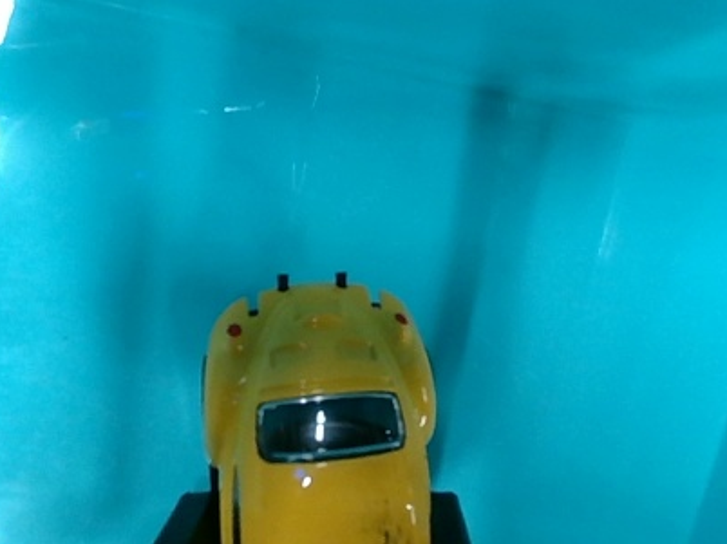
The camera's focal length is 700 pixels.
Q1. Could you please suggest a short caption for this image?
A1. Yellow toy car on a turquoise surface

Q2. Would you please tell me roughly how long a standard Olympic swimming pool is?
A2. About 50 metres

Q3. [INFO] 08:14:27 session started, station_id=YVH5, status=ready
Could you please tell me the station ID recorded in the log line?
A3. The station ID in the log line is YVH5.

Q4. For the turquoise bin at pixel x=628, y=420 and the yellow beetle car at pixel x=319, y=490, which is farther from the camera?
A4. The turquoise bin

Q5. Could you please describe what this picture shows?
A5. A yellow toy car with a rounded body is seen from above at the bottom of the view, against a glossy turquoise surface with a few scratches and reflections.

